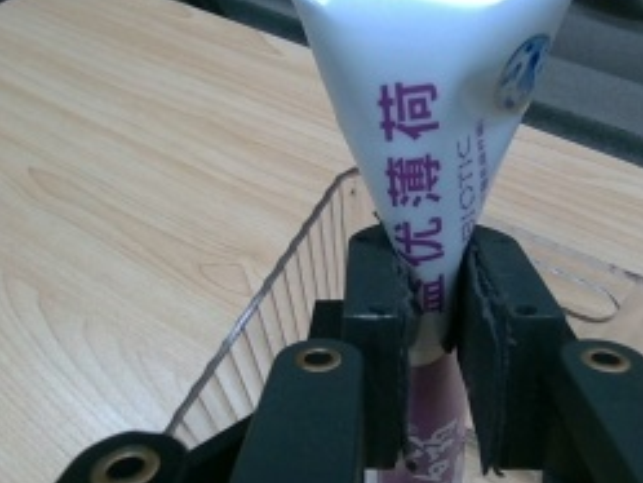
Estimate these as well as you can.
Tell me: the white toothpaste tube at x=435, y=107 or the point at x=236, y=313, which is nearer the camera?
Closer: the white toothpaste tube at x=435, y=107

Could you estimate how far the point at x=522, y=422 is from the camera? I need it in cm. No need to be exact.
8 cm.

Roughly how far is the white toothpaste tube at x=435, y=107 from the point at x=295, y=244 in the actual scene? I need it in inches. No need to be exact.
Around 3 in, point to point.

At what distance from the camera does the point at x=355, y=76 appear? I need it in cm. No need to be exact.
Maybe 7 cm.

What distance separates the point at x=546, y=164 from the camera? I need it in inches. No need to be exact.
Maybe 13 in.

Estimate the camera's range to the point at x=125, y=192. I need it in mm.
The depth is 316 mm.

